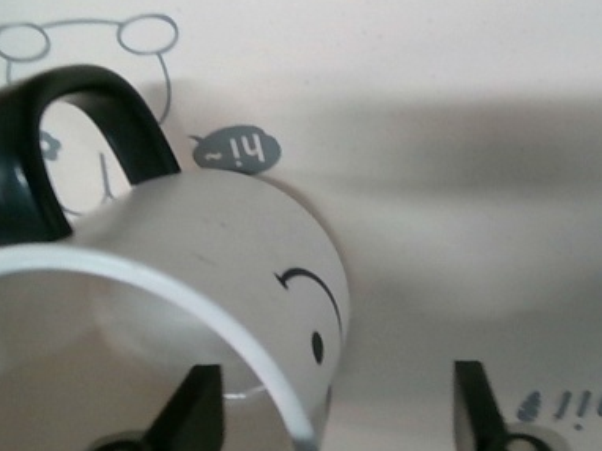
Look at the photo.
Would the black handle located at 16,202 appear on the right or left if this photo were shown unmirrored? left
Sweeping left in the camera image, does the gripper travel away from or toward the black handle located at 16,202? toward
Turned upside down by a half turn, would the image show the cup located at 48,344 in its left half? no
